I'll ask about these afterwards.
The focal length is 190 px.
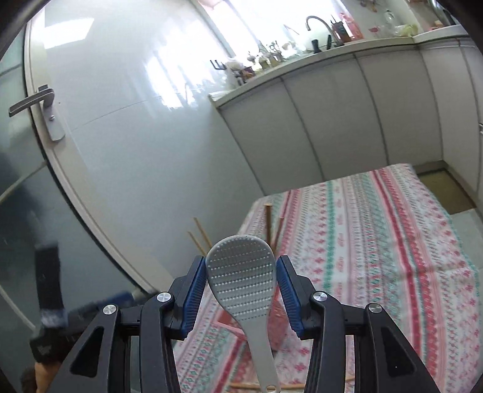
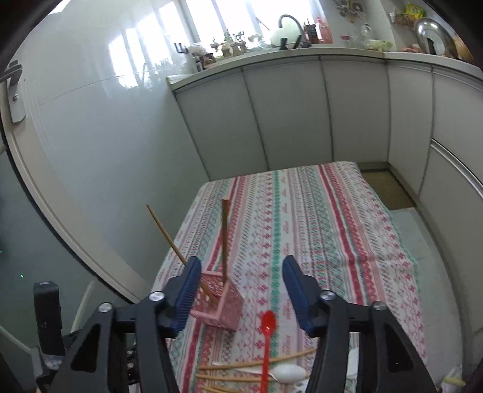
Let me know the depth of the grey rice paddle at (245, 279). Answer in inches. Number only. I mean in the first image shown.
4.7
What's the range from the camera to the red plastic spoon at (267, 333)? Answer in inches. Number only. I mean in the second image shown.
10.8
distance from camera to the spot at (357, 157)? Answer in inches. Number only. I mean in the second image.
37.7
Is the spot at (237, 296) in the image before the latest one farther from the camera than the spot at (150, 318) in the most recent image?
Yes.
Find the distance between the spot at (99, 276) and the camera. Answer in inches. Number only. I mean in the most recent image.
12.6
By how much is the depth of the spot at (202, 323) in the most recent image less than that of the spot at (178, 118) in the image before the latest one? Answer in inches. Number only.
17.6
